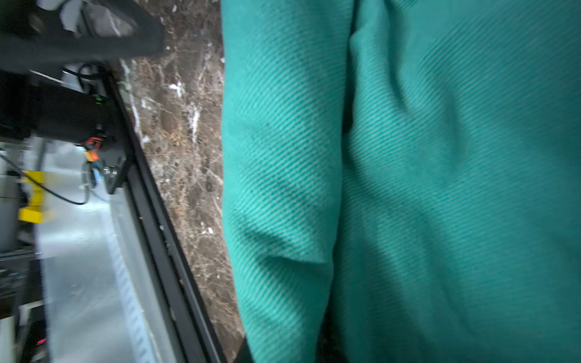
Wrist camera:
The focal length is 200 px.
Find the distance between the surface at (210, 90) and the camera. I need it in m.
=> about 0.177 m
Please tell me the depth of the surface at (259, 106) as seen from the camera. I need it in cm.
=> about 7.1 cm
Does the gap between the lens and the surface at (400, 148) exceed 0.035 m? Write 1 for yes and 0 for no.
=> 1
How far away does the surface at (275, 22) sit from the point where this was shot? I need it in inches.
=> about 2.7 in
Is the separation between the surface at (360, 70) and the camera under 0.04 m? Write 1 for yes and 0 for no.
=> 0
